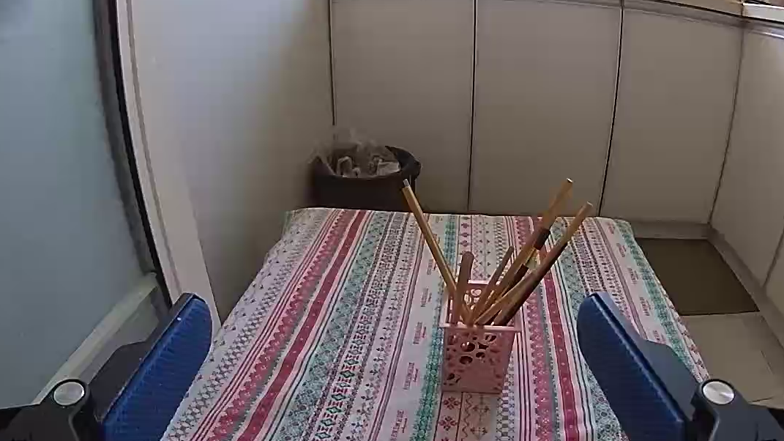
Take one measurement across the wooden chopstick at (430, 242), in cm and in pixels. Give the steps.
Real span ≈ 12.4 cm
Endpoints: (404, 184), (455, 294)
Apparent span = sqrt((455 - 404)^2 + (294 - 184)^2) = 121 px
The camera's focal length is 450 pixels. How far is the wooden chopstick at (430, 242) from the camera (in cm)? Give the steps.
Distance = focal length * real span / apparent span = 450 * 12.4 / 121 = 46.1 cm
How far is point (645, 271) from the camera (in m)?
0.606
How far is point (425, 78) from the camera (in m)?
1.197
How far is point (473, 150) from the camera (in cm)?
124.6
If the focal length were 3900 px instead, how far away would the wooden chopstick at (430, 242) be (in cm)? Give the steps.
Distance = focal length * real span / apparent span = 3900 * 12.4 / 121 = 399.7 cm
